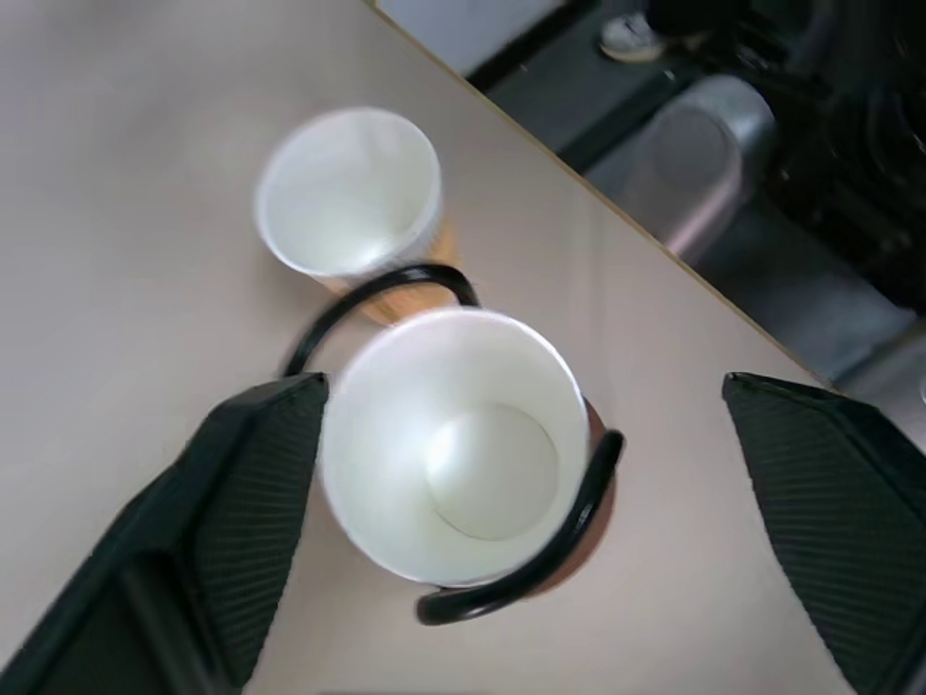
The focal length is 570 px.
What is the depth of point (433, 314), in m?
0.169
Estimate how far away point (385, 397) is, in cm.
18.4
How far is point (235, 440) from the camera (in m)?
0.070
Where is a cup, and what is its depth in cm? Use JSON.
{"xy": [349, 206], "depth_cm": 25.2}
